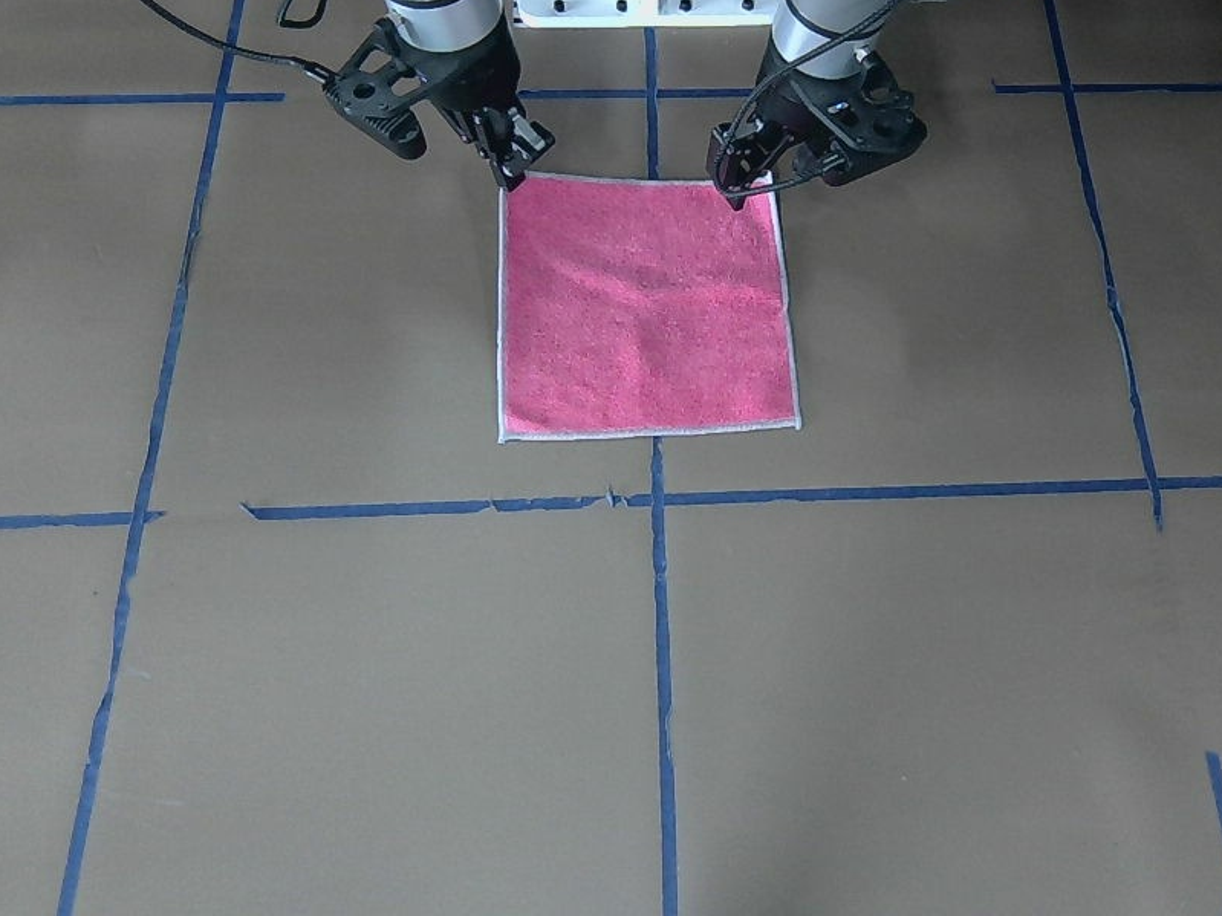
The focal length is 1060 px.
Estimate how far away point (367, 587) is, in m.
0.801
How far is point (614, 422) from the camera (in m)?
0.858
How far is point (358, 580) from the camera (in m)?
0.803
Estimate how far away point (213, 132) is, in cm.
96.1
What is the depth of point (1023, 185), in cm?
97.3
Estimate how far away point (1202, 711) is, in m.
0.783
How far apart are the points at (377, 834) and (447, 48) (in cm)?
54.4
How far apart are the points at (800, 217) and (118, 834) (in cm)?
70.3
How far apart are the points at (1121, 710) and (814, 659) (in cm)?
23.1
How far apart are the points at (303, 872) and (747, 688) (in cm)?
32.7
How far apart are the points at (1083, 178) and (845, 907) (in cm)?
65.2
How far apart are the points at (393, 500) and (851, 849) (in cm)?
42.6
